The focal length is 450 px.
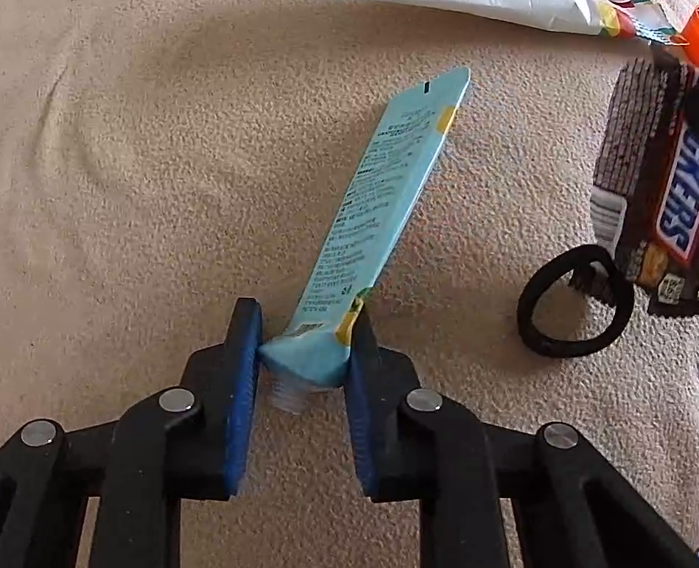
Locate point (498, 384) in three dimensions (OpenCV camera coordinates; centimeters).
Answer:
(4.5, 3.1, 12.9)

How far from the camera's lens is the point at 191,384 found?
3.46 inches

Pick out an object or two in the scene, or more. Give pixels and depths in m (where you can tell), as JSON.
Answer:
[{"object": "flattened light blue tube", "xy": [383, 191], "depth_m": 0.122}, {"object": "wrapper", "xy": [669, 191]}, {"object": "beige blanket", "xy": [59, 146], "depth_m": 0.138}]

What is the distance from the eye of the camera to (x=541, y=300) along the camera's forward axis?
0.447ft

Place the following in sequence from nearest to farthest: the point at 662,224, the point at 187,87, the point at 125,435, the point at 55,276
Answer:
the point at 125,435 → the point at 662,224 → the point at 55,276 → the point at 187,87

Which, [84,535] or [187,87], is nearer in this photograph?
[84,535]

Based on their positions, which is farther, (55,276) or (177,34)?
(177,34)

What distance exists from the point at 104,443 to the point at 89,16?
0.19m

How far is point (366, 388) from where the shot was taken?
0.290ft

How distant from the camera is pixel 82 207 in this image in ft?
0.44

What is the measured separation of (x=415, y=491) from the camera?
7.4 centimetres

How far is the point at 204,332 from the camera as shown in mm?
126

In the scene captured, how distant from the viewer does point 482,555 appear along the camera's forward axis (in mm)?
52

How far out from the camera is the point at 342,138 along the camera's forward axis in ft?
0.48

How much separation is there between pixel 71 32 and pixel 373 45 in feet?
0.45

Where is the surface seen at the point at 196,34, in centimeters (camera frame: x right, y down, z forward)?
(-6.0, -9.8, 15.4)

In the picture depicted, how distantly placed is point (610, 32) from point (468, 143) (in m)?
0.10

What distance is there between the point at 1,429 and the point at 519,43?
244 mm
